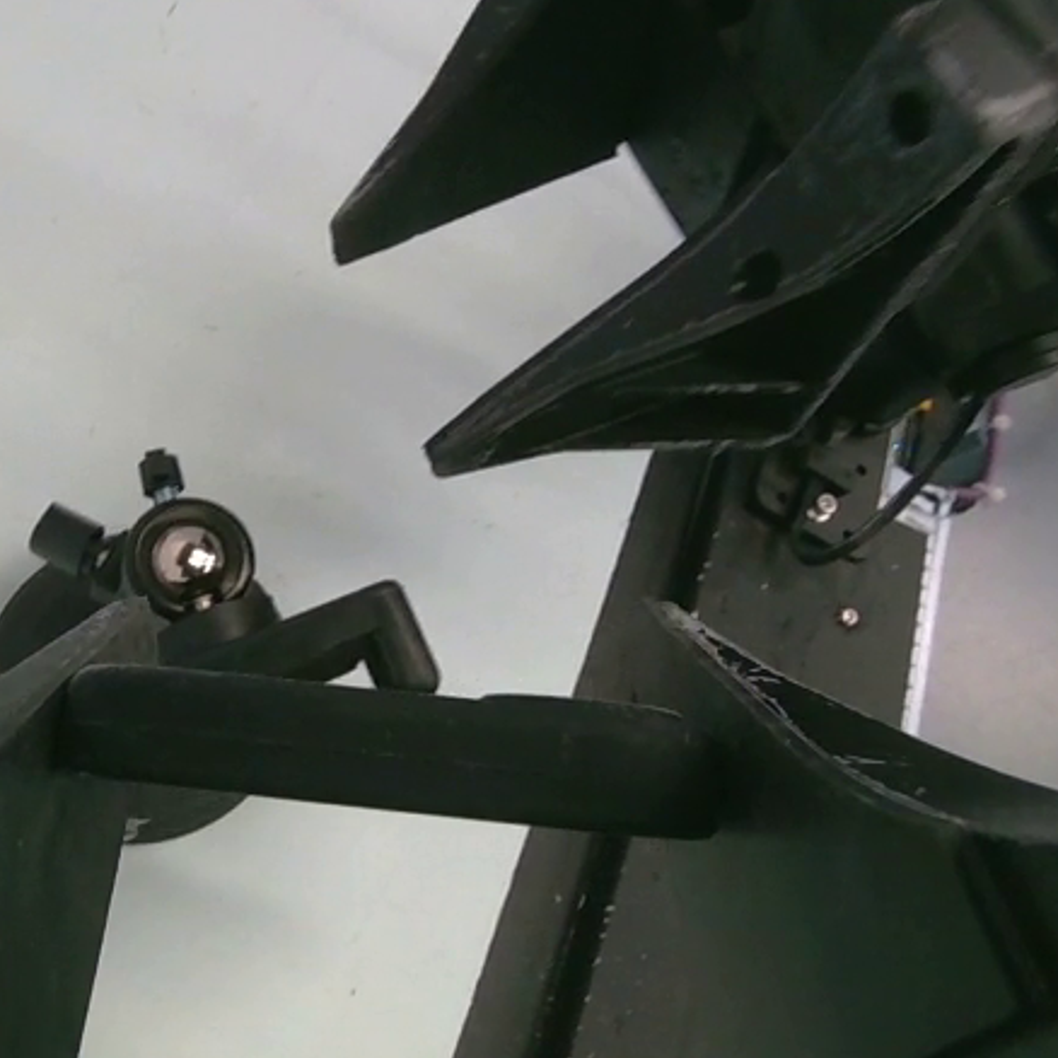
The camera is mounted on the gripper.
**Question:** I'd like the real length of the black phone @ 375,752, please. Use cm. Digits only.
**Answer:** 7.5

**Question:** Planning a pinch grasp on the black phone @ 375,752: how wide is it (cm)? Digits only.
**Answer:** 1.3

